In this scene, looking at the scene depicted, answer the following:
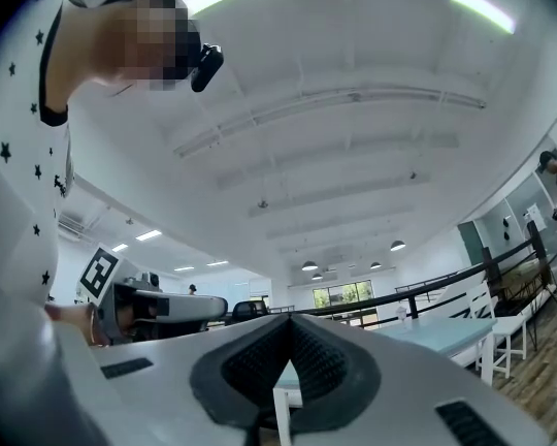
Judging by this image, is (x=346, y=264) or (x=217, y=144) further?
(x=346, y=264)

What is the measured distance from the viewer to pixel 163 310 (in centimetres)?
12.8

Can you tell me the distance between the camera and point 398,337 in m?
0.70

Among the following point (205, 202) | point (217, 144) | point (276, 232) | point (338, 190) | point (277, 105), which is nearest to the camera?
point (277, 105)

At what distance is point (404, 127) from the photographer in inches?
87.22

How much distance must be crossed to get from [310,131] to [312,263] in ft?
12.39

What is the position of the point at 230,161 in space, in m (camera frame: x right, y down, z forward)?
(-0.924, -1.178, 2.874)

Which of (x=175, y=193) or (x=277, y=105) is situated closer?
(x=277, y=105)

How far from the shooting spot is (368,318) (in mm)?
6473

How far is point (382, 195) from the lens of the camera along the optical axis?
13.603 feet

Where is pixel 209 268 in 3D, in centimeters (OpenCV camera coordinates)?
(-279.6, 181.5, 593.0)

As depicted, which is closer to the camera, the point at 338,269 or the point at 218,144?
the point at 218,144

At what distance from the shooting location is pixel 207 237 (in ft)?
9.65

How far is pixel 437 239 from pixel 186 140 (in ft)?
22.86

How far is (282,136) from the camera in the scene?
2.54 metres

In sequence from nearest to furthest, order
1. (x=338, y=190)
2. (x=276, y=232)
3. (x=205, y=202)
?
(x=205, y=202), (x=338, y=190), (x=276, y=232)

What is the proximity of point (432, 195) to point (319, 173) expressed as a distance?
3.89m

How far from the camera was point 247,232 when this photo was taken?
14.457ft

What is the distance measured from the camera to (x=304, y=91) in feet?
5.61

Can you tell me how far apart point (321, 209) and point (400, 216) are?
3290mm

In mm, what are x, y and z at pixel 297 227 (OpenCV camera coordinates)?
(667, 162, 5432)

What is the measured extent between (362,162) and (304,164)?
1368 mm

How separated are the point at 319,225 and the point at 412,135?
375.6cm
